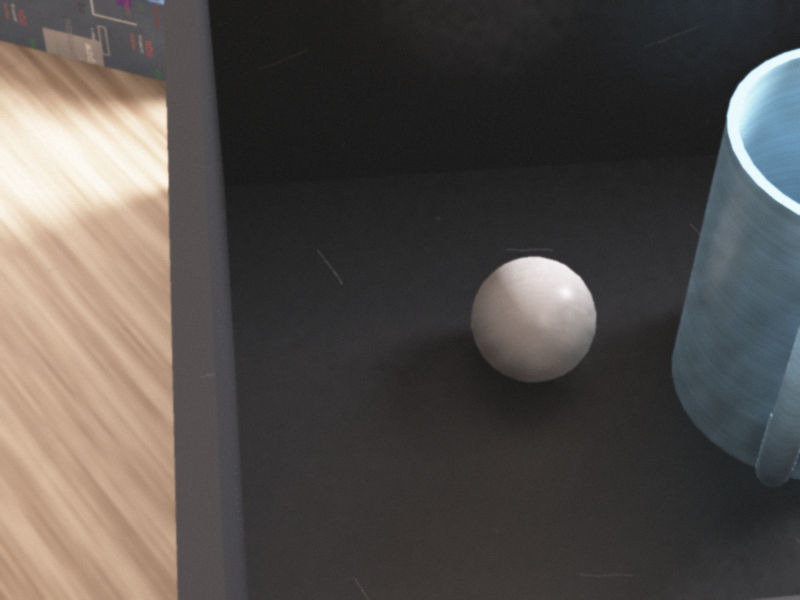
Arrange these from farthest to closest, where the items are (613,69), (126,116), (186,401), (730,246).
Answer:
(126,116) → (613,69) → (730,246) → (186,401)

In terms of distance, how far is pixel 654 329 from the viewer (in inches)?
20.73

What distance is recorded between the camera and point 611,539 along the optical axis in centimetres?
47.0

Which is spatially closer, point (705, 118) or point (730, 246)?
point (730, 246)

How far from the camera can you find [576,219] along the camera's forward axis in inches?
22.09

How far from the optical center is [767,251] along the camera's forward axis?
0.430 meters

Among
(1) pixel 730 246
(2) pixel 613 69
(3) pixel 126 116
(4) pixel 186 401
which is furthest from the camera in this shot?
(3) pixel 126 116

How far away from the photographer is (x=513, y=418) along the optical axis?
1.641 ft

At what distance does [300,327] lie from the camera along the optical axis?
0.524 metres

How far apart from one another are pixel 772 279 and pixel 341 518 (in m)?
0.146

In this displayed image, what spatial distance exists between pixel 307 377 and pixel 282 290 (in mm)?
39

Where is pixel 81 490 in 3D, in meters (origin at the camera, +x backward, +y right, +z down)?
(-0.482, -0.098, 0.059)

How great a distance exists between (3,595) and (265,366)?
0.111 m

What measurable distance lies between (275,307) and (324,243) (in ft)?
0.112

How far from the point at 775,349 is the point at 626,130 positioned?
145 millimetres

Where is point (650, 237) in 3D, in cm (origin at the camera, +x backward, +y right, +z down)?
(-55.6, 8.9, -2.2)

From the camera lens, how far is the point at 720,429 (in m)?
0.489

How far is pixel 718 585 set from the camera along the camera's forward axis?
460 mm

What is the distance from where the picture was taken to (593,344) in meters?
0.522

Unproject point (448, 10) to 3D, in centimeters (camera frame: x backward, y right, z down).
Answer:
(-52.1, 1.6, -9.6)

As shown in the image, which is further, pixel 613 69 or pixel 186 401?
pixel 613 69

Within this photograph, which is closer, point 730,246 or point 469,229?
point 730,246

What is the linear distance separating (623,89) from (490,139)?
0.166 ft
